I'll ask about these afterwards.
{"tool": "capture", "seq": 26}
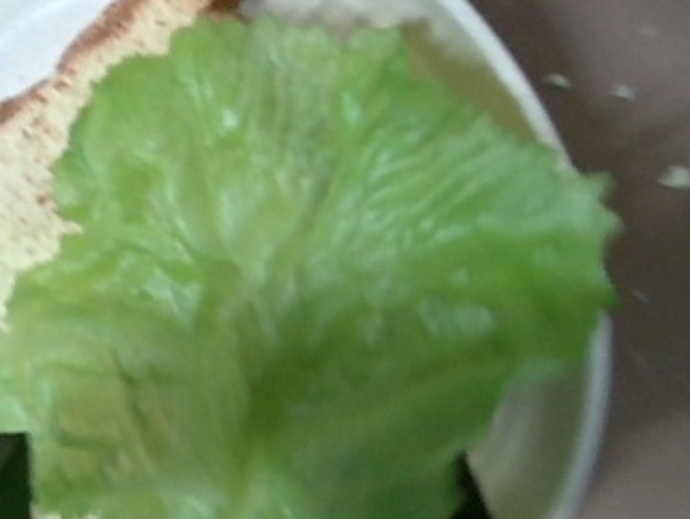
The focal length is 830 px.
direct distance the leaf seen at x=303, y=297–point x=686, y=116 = 82 millimetres
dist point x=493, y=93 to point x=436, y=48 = 14 millimetres
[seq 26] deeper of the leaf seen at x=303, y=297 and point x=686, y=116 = point x=686, y=116
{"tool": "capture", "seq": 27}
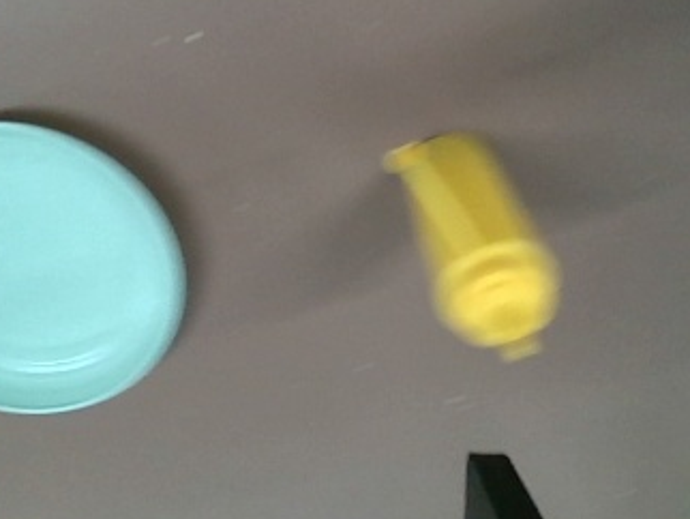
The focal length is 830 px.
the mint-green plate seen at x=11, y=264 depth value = 504 millimetres
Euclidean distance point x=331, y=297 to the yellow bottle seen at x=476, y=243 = 176 millimetres
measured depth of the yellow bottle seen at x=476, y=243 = 372 millimetres
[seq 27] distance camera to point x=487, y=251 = 367 millimetres
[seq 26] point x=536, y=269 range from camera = 135 millimetres
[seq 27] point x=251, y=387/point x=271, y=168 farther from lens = point x=251, y=387
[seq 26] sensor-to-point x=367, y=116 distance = 137 millimetres
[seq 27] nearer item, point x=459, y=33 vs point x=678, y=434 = point x=459, y=33
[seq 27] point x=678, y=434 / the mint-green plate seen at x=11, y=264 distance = 457 millimetres
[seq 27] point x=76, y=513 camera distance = 611 millimetres
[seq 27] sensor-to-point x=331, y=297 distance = 531 millimetres
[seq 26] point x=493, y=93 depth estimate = 145 millimetres
